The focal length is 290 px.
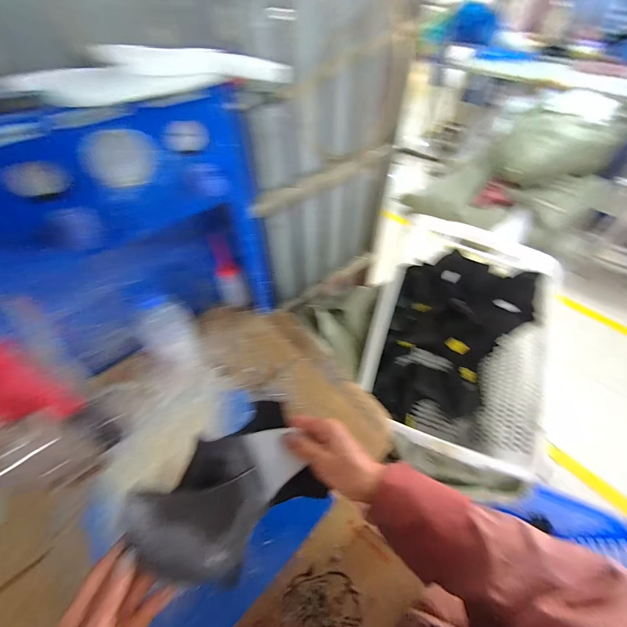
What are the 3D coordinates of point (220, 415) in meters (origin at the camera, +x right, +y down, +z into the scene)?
(-0.166, 0.183, 0.516)

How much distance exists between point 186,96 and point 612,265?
218.6 centimetres

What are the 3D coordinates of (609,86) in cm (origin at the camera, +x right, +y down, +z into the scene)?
(175.7, -134.6, 171.0)

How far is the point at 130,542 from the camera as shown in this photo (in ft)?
0.991

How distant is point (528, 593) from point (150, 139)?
0.590 meters

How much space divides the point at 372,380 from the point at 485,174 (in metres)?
1.627

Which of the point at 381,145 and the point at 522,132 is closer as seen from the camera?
the point at 381,145

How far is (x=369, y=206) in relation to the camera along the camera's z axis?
94.4 cm

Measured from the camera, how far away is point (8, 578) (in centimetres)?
41.4

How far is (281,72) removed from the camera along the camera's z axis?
0.325 metres

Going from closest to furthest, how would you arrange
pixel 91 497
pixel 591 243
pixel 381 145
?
1. pixel 91 497
2. pixel 381 145
3. pixel 591 243

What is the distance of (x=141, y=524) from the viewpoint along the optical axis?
1.005 ft

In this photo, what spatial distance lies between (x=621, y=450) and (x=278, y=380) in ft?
6.451

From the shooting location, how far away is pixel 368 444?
0.509 metres

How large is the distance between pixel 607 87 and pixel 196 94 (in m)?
2.593

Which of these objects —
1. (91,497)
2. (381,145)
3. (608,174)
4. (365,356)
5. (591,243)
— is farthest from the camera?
(591,243)

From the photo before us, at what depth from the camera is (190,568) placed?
28.9 centimetres

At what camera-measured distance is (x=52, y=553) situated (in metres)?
0.424

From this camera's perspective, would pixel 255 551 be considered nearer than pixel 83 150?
No

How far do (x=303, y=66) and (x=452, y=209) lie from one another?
4.906 ft

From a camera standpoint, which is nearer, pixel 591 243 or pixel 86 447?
pixel 86 447

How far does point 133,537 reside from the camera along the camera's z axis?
0.996 ft

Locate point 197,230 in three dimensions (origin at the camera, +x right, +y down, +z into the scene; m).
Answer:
(-0.207, -0.149, 0.514)
